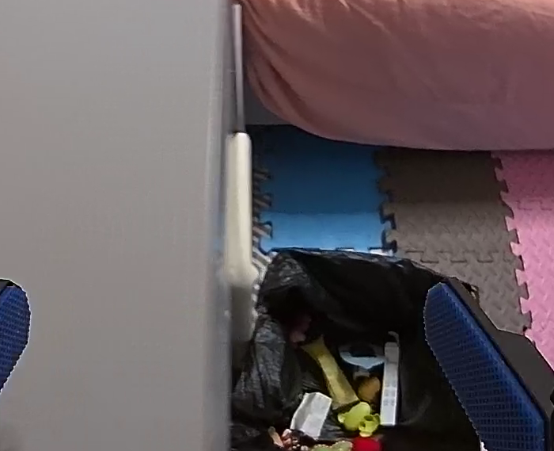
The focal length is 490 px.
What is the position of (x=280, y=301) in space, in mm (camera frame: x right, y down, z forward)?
(6, 114, 728)

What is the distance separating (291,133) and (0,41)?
3.020 feet

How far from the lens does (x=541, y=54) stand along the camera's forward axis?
80.6cm

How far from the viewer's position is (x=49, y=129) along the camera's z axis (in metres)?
0.183

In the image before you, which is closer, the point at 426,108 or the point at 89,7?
the point at 89,7

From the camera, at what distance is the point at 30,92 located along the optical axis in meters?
0.193

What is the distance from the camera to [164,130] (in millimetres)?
184

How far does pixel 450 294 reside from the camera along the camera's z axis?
0.108 meters

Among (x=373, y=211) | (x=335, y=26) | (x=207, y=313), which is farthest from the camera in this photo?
(x=373, y=211)

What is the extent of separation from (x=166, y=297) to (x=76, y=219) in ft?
0.148

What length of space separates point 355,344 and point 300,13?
1.868 feet

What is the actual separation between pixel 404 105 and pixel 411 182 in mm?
214

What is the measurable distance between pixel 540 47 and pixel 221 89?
846mm

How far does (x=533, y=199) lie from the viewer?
1043 millimetres

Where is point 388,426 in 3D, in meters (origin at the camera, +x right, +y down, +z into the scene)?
(0.198, 0.352, 0.787)

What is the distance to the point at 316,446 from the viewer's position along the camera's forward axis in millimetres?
777

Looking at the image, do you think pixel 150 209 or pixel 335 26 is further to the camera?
pixel 335 26

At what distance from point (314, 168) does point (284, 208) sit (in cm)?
12.2

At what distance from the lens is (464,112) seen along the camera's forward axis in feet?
3.062

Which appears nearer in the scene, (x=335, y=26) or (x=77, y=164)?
(x=77, y=164)

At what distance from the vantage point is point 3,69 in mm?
200

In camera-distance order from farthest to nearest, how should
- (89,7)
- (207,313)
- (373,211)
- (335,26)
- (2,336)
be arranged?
(373,211) > (335,26) > (89,7) > (207,313) > (2,336)

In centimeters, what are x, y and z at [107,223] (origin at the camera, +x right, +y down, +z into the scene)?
(-5.9, 0.0, 16.5)
